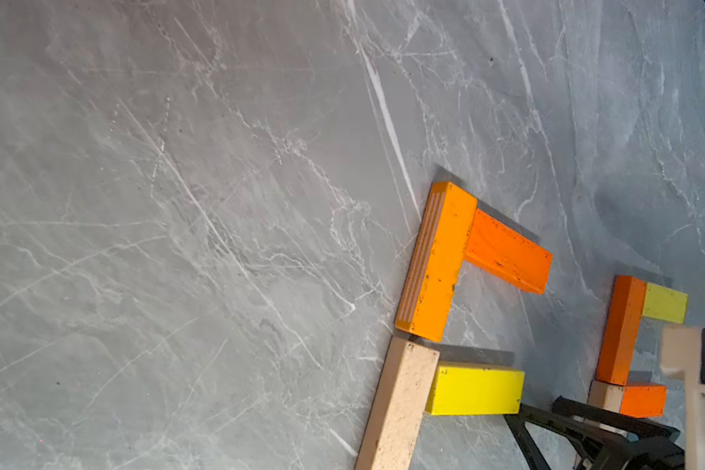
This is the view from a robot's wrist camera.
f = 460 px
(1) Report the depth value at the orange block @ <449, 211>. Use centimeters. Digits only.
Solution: 27.1
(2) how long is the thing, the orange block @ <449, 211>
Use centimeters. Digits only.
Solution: 8.6
